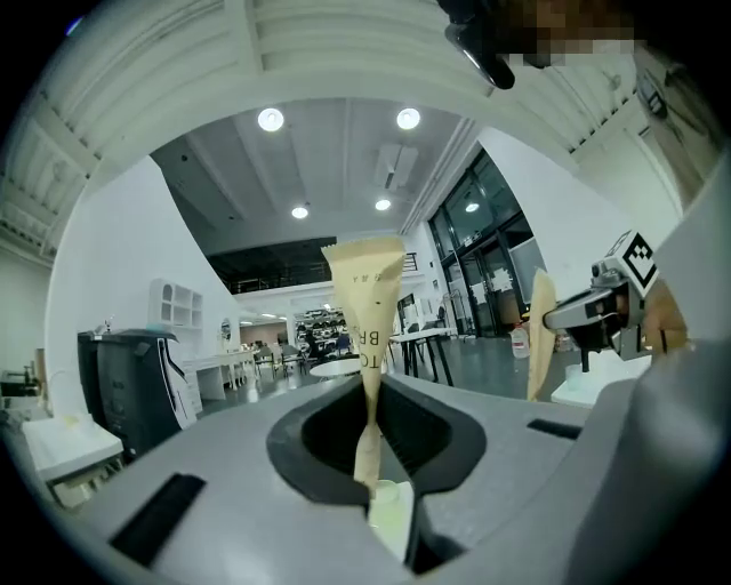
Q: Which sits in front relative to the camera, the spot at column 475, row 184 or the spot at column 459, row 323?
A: The spot at column 475, row 184.
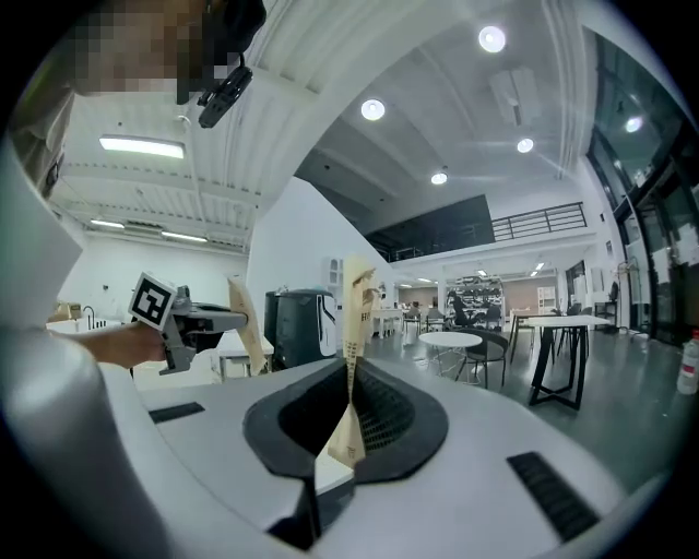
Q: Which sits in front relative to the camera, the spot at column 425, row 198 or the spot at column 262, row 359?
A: The spot at column 262, row 359.
